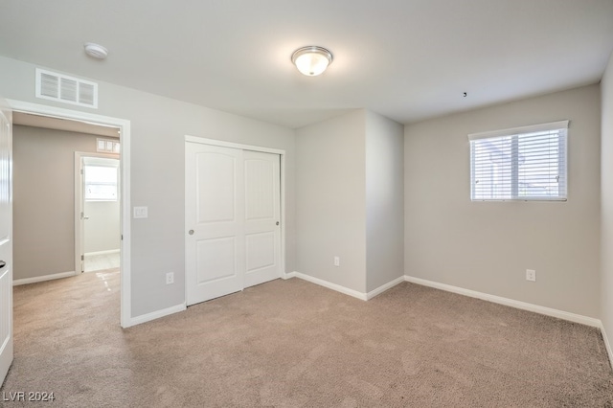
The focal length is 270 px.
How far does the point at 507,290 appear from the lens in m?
3.21

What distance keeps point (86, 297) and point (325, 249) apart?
128 inches

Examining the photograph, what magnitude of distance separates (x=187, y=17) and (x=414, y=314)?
3373 mm

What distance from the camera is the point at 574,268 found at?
9.14 ft

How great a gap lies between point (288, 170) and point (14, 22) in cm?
313

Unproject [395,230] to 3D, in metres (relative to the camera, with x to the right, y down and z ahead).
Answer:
(1.32, 0.39, 3.96)

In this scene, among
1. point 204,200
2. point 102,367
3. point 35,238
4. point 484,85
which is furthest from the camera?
point 35,238

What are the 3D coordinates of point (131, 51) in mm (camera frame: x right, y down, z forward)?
(-1356, -1185, 2061)

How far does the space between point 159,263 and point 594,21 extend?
415 centimetres

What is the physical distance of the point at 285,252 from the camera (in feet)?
14.1

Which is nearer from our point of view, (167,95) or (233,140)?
(167,95)

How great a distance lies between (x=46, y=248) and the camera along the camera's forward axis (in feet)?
13.8

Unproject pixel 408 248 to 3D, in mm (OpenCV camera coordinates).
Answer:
(1585, 692, 4129)

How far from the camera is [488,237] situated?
3.34 metres

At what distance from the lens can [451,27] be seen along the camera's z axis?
5.84 feet

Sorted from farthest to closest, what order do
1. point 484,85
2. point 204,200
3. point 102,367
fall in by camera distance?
point 204,200, point 484,85, point 102,367

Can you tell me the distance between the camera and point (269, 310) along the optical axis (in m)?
3.09

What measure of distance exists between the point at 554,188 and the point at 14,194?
7212 millimetres

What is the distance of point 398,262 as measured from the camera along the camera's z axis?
406cm

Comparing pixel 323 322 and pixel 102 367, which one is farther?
pixel 323 322

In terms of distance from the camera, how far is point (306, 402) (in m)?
1.71

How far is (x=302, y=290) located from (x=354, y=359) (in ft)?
5.40

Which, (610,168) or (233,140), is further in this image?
(233,140)
